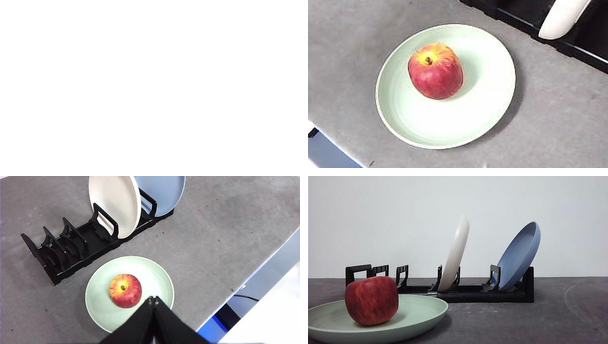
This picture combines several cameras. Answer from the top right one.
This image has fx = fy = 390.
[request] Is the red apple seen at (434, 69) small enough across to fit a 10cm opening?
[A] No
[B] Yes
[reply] B
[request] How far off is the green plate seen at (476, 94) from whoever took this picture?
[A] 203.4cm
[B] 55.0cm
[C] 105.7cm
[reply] B
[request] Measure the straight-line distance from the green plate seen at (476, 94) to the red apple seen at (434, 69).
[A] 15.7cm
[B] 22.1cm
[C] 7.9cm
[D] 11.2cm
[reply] C
